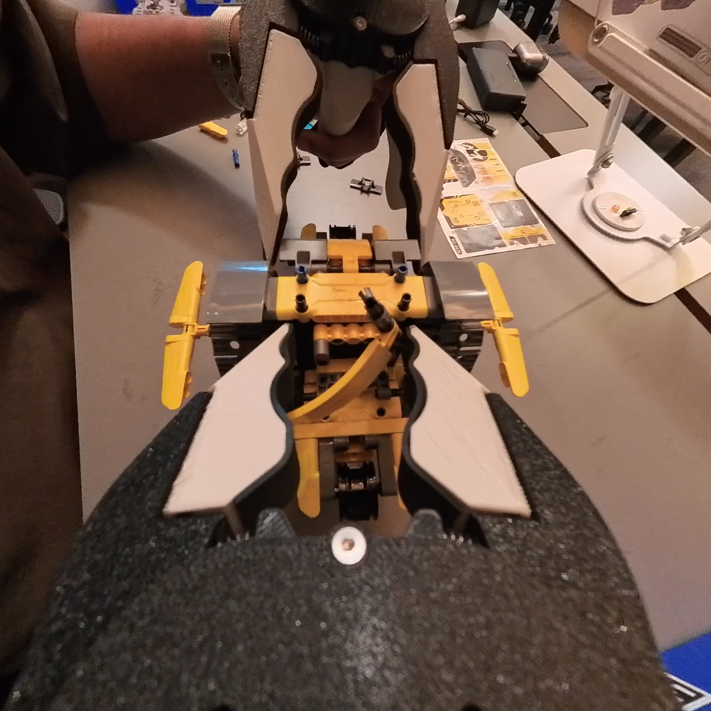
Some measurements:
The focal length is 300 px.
- pixel (593, 316) camera depth: 0.309 m.
- depth to pixel (570, 315): 0.307 m.
- pixel (343, 181) depth estimate: 0.354 m.
- pixel (620, 444)/pixel (446, 375) closer to camera: Pixel (446, 375).
- lens-to-pixel (443, 146) distance: 0.161 m.
- pixel (16, 469) distance from viewpoint: 0.191 m.
